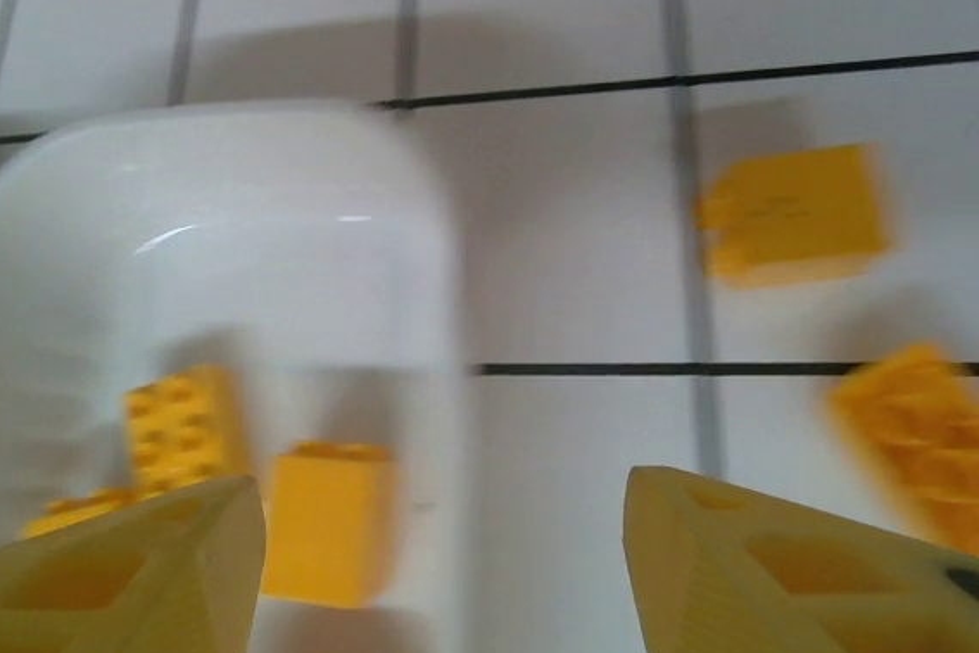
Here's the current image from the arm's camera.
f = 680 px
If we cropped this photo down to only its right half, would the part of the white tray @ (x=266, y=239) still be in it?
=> No.
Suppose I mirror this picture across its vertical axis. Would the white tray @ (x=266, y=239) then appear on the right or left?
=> Right.
